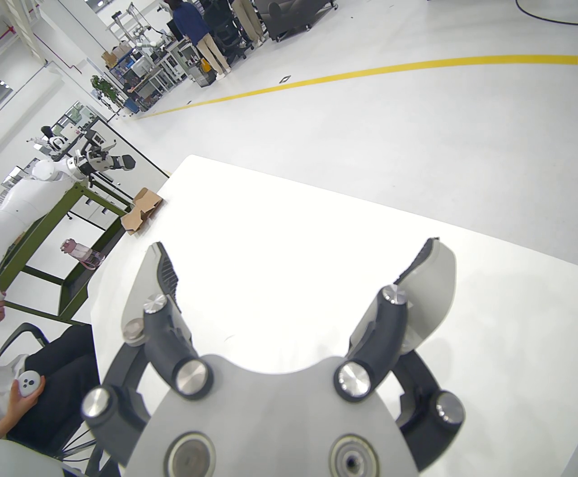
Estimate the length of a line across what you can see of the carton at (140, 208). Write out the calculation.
Real span ≈ 14.7 cm
Endpoints: (124, 228), (154, 192)
Span in pixels = √((154 - 124)² + (228 - 192)²) = 47 px
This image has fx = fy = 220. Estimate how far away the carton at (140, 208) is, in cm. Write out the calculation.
Distance = focal length · real span / span in pixels = 220 · 14.7 / 47 = 68.8 cm
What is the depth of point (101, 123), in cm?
139.0
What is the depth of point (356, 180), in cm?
117.8
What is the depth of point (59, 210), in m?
0.80
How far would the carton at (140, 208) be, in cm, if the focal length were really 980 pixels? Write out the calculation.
Distance = focal length · real span / span in pixels = 980 · 14.7 / 47 = 306.5 cm
